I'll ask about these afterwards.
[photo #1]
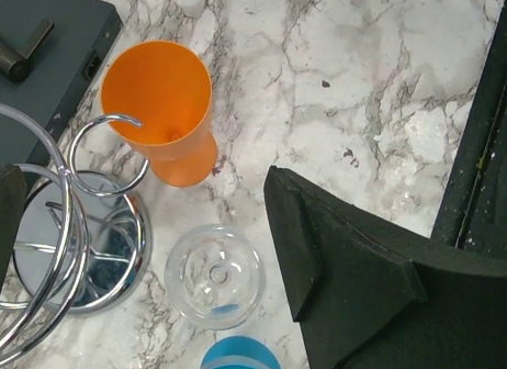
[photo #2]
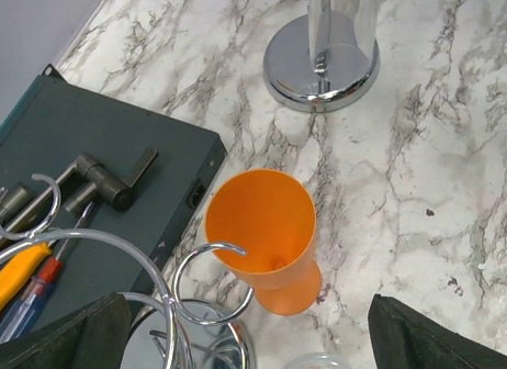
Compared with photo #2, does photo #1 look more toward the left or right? right
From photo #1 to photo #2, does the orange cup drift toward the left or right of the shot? right
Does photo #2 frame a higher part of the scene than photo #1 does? yes
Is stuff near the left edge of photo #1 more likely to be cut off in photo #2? no
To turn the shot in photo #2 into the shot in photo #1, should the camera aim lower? yes
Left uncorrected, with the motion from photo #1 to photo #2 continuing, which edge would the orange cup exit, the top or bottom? bottom
